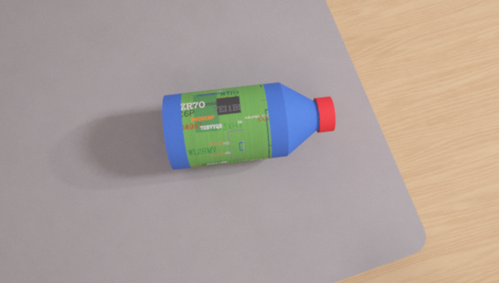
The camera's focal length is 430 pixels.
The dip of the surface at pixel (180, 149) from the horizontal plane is 43°.
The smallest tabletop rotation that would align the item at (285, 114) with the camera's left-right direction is 7°.
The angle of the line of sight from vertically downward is 15°.
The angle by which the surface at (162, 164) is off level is 0°.
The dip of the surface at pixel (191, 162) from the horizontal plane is 73°.
